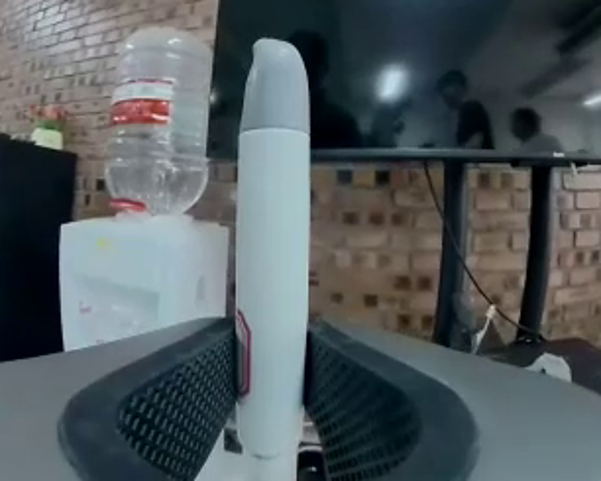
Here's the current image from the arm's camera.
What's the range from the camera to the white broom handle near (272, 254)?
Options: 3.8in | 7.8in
3.8in

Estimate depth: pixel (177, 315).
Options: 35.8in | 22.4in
22.4in

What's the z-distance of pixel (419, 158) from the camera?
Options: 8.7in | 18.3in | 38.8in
18.3in

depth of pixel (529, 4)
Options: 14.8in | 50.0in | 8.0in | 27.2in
14.8in

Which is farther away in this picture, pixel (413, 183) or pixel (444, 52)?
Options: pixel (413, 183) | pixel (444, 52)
pixel (413, 183)

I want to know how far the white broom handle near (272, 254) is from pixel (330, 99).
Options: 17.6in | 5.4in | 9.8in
17.6in

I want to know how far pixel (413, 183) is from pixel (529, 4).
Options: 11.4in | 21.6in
21.6in

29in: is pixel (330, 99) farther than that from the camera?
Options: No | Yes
No

